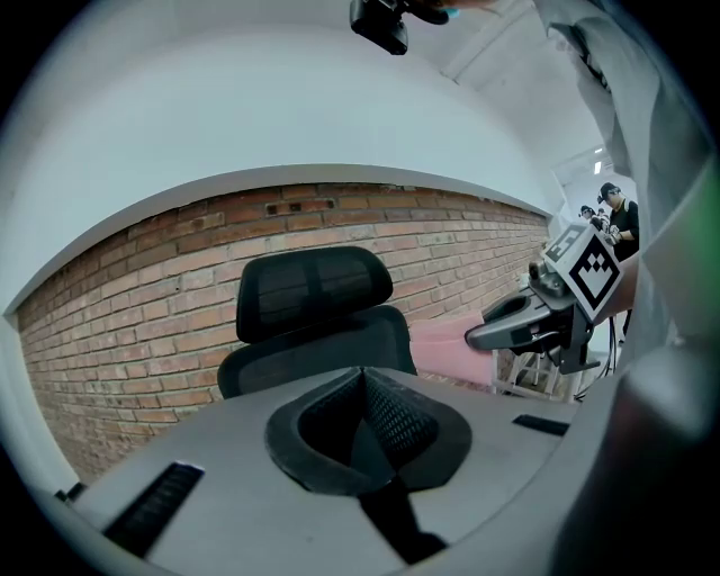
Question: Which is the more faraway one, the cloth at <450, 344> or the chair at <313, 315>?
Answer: chair

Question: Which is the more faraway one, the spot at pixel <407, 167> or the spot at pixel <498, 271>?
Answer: spot at pixel <498, 271>

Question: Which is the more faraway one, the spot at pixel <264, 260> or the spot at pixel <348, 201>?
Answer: spot at pixel <348, 201>

